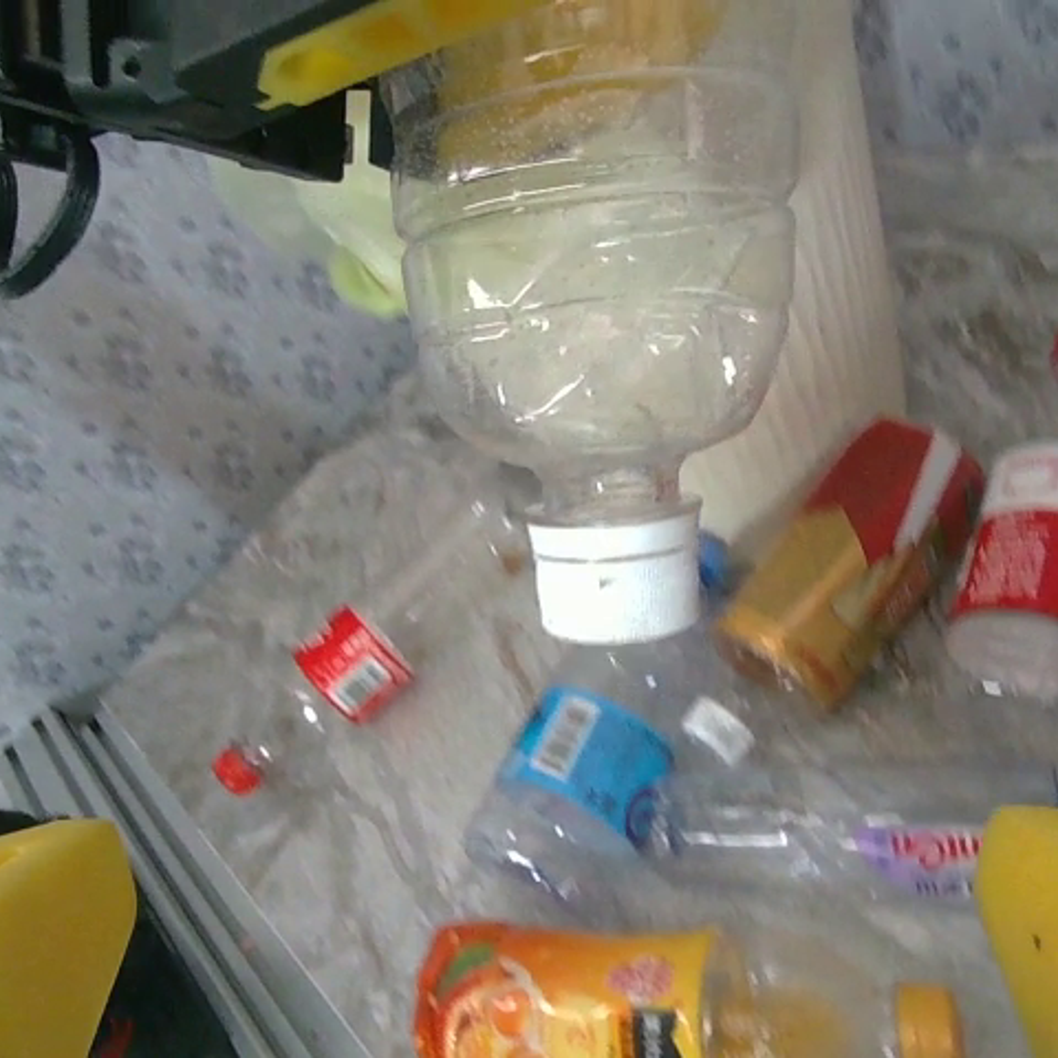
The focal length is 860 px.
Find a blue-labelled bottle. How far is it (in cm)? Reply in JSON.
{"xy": [587, 761], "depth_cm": 37.2}
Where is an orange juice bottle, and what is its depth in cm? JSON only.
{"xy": [587, 1003], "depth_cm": 31.5}
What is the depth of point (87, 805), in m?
0.62
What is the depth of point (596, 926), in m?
0.39
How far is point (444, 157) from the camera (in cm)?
14.2
